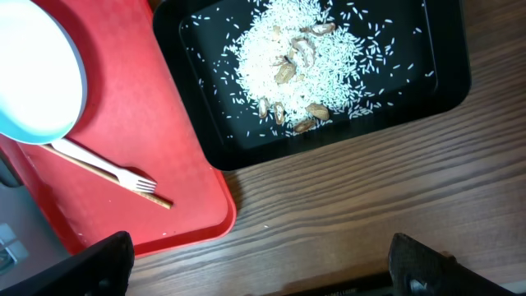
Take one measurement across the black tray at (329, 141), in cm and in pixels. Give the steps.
Actual size ≈ 28.9 cm
Edge pixels: (177, 85), (470, 85)
Apparent size = 470 − 177 = 293 px
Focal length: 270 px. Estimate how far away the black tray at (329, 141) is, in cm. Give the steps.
Depth = focal length × actual size / apparent size = 270 × 28.9 / 293 = 26.6 cm
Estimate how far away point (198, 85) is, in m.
0.314
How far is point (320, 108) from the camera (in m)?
0.298
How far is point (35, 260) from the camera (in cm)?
38.7
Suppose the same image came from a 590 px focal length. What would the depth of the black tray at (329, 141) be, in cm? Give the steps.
Depth = focal length × actual size / apparent size = 590 × 28.9 / 293 = 58.2 cm
